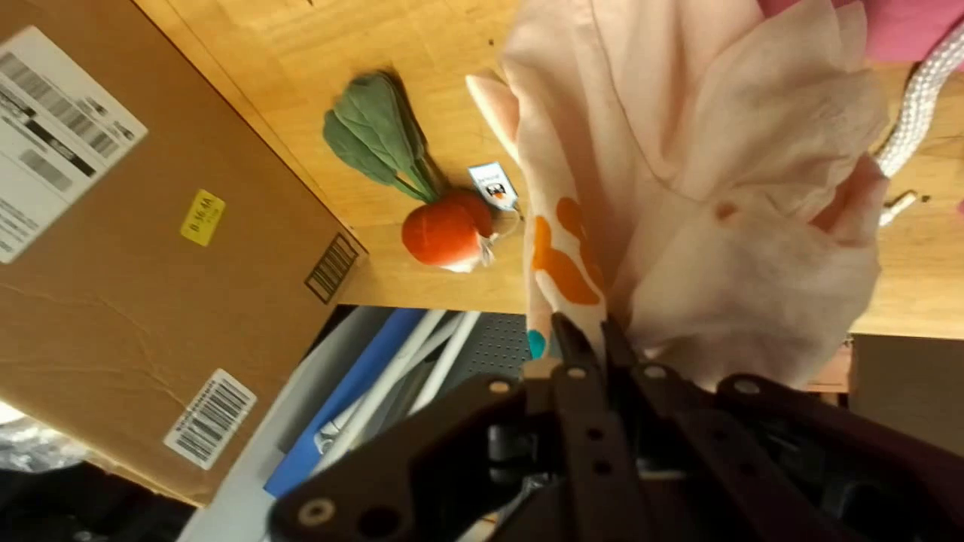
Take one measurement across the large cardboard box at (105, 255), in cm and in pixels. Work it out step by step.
Actual span ≈ 31.1 cm
Endpoints: (14, 406), (209, 84)
Span in the image = √((209 - 14)² + (406 - 84)²) = 376 px
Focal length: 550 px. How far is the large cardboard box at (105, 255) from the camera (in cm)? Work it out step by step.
Depth = focal length × actual span / span in the image = 550 × 31.1 / 376 = 45.5 cm
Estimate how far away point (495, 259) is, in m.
0.580
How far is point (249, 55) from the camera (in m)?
0.480
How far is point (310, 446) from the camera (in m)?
1.303
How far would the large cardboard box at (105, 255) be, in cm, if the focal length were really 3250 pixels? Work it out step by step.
Depth = focal length × actual span / span in the image = 3250 × 31.1 / 376 = 268.8 cm
